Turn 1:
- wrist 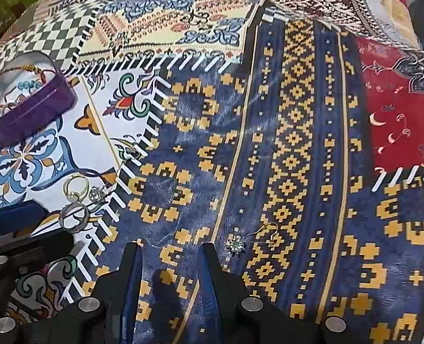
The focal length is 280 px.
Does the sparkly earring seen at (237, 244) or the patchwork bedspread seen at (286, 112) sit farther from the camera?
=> patchwork bedspread
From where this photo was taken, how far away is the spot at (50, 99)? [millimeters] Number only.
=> 198
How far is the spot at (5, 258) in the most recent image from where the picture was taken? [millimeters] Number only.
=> 105
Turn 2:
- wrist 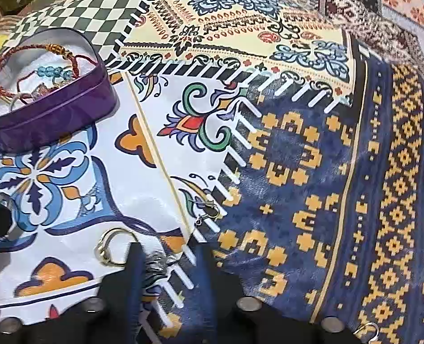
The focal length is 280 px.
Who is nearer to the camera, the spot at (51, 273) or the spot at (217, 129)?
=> spot at (51, 273)
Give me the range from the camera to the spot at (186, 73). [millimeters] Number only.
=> 170
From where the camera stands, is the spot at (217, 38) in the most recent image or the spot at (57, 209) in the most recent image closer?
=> spot at (57, 209) in the most recent image
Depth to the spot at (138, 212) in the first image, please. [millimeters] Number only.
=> 163
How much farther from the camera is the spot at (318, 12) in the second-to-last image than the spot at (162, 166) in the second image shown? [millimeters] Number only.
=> 246
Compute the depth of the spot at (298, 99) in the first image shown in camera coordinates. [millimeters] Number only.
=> 185
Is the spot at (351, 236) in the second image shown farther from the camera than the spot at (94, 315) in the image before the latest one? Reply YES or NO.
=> YES
